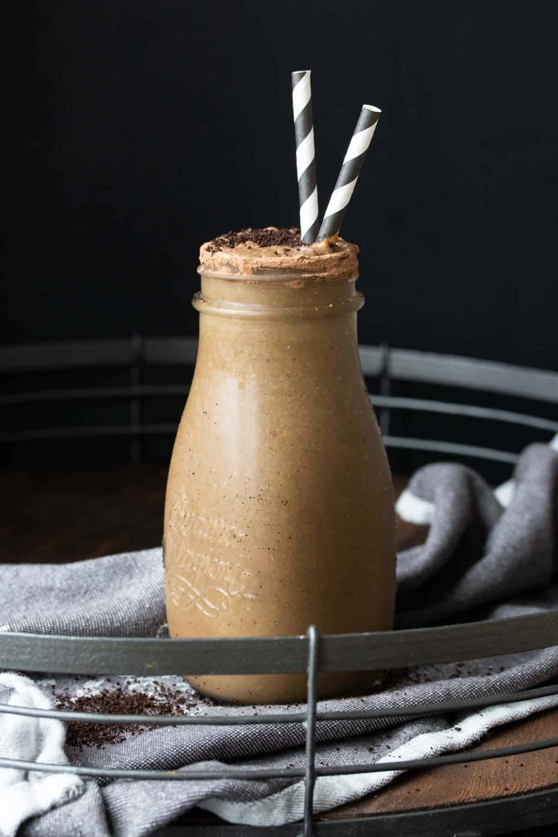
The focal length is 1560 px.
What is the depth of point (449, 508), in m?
0.638
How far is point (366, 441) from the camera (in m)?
0.498
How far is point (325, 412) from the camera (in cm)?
48.8
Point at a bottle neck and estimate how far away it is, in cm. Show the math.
Pixel: (276, 297)
Edge pixels: (194, 297), (363, 299)
Apparent span = √((363 − 194)² + (299 − 297)²) = 169 px
Actual span ≈ 5.2 cm
Depth = focal length × actual span ÷ apparent span = 1560 × 5.2 ÷ 169 = 48.0 cm
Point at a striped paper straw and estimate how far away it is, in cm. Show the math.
Pixel: (305, 156)
Edge pixels: (300, 71), (310, 243)
Apparent span = √((310 − 300)² + (243 − 71)²) = 172 px
Actual span ≈ 5.4 cm
Depth = focal length × actual span ÷ apparent span = 1560 × 5.4 ÷ 172 = 49.0 cm
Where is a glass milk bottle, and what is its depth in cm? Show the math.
Pixel: (277, 467)
Edge pixels: (277, 701), (280, 249)
Apparent span = √((280 − 277)² + (701 − 249)²) = 452 px
Actual span ≈ 14.2 cm
Depth = focal length × actual span ÷ apparent span = 1560 × 14.2 ÷ 452 = 49.0 cm
